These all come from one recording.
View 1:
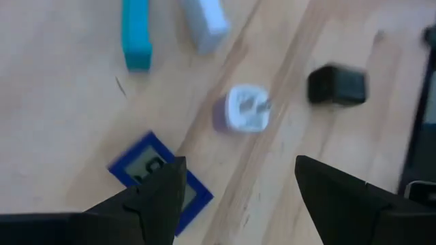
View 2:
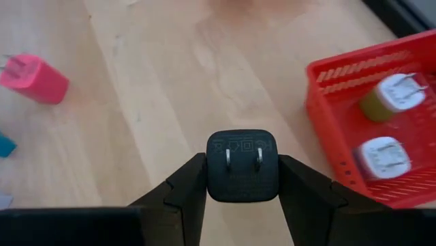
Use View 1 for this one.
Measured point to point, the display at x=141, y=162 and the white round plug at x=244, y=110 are 2.9 in apart.
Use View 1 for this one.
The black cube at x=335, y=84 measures 1.2 in across.
